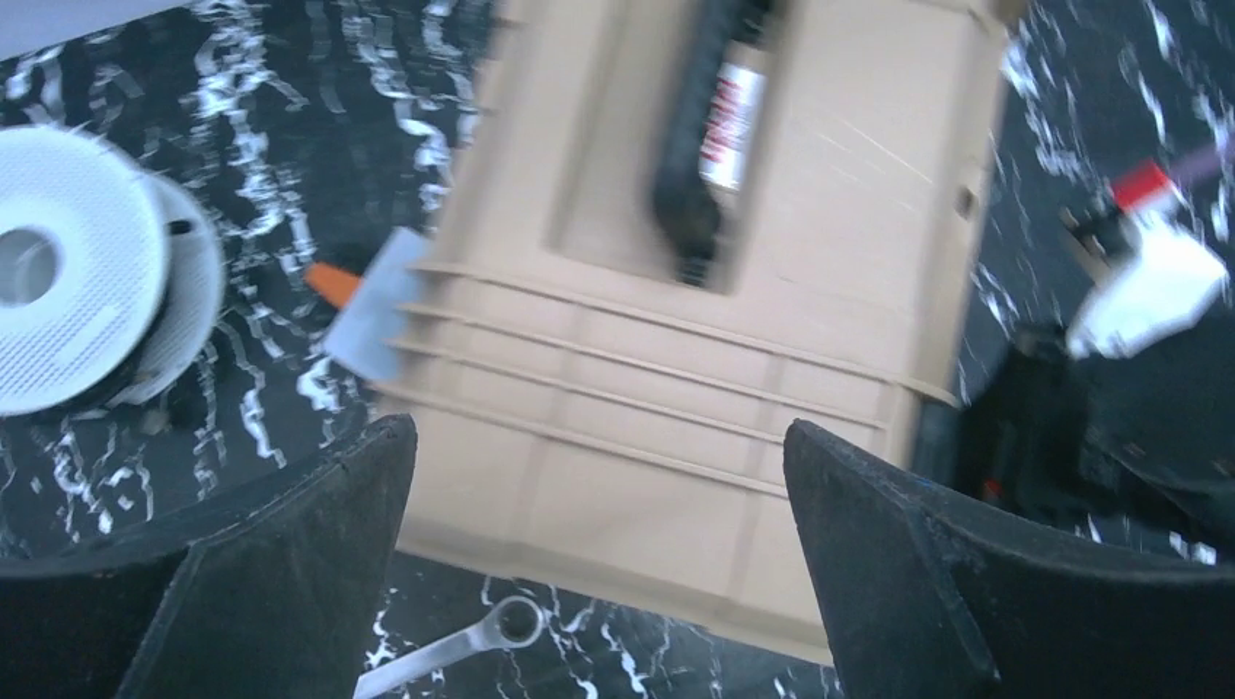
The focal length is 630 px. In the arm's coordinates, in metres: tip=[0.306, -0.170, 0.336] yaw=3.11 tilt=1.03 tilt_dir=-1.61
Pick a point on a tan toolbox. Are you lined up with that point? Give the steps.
Tan toolbox: at (606, 385)
Spot straight below the gripper: (597, 439)
Gap right in the image ≈ 0.004 m
Gap up in the image ≈ 0.022 m
Image right, in the arm's axes = (cos(yaw), sin(yaw)) = (cos(3.11), sin(3.11)) = (-1.000, 0.032)
Image up, in the arm's axes = (-sin(yaw), cos(yaw)) = (-0.032, -1.000)
Move = gap right × image right + gap up × image up = 0.004 × (-1.000, 0.032) + 0.022 × (-0.032, -1.000) = (-0.005, -0.022) m
Goal = tip + move = (0.306, -0.170) + (-0.005, -0.022) = (0.301, -0.192) m
Distance to move = √((-0.005)² + (-0.022)²) = 0.023 m
Lined up (within 0.02 m)? 0.023 ≥ 0.02, so no
